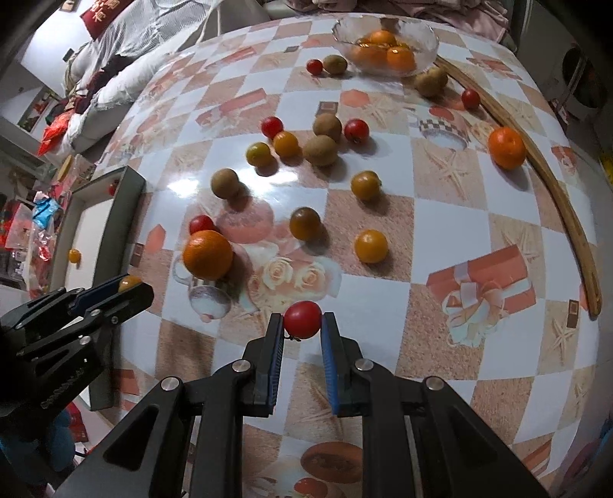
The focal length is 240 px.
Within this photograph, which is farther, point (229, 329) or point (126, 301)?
point (229, 329)

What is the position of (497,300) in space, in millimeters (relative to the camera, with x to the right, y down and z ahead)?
(142, 28, 125)

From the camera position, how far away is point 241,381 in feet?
0.23

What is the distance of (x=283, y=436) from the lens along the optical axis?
0.455 feet

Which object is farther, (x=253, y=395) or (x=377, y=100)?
(x=377, y=100)

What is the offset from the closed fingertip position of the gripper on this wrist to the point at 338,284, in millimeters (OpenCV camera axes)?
(24, -21, 28)

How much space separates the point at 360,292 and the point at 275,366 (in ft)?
0.30

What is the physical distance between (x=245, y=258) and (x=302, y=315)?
0.08m

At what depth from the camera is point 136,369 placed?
181 millimetres

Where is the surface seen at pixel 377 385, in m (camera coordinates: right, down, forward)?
(0.024, 0.039, 0.064)

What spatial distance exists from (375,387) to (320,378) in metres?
0.09

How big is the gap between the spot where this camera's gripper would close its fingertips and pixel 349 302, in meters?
0.04

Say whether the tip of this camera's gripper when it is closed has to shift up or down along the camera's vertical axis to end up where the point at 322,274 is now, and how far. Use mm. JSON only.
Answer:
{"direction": "up", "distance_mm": 28}

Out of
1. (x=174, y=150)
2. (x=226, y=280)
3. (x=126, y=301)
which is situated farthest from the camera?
(x=174, y=150)

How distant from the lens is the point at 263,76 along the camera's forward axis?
0.770ft

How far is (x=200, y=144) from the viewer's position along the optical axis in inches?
8.84

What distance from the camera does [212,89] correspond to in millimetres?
253

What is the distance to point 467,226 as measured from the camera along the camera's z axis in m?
0.14

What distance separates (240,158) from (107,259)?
18.0 centimetres

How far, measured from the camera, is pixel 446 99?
0.17 meters

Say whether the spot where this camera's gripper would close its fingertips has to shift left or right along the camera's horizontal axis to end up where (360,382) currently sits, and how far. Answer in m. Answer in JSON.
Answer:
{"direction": "right", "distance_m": 0.019}

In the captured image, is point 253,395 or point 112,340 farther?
point 112,340

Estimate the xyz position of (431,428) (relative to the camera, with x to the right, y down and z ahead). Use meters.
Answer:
(0.037, 0.048, 0.047)

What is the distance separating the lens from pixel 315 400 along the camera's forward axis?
0.464 feet

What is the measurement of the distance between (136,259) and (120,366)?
0.407 ft

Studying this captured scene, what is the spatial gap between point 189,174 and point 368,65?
0.23 meters

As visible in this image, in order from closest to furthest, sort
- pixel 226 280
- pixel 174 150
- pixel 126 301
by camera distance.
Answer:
pixel 126 301
pixel 226 280
pixel 174 150
